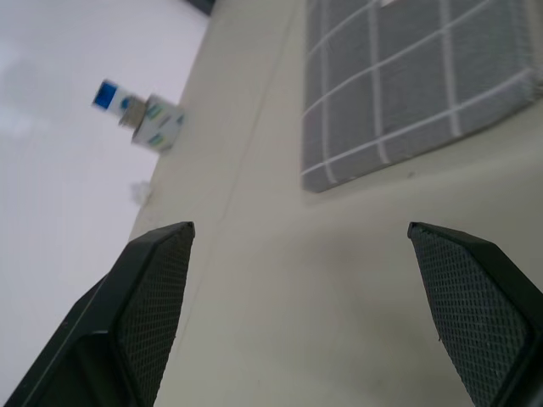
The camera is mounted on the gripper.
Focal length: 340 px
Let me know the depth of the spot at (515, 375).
Close to 6.0 cm.
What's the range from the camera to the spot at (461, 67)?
Looks like 15.1 cm.
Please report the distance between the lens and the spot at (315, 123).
Roughly 23.6 cm from the viewpoint.
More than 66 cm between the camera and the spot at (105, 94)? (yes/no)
No
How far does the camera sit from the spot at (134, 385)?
6.2 cm or so.
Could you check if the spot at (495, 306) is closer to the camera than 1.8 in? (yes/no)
No
